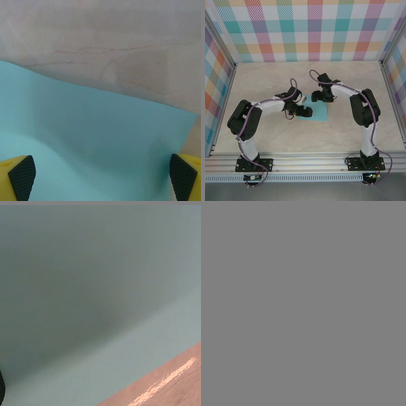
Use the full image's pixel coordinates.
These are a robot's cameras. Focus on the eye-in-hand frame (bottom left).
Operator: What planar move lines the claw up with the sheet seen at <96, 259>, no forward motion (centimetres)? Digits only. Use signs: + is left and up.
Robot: (0.4, 4.1)
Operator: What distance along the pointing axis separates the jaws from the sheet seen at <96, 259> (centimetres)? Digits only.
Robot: 3.3
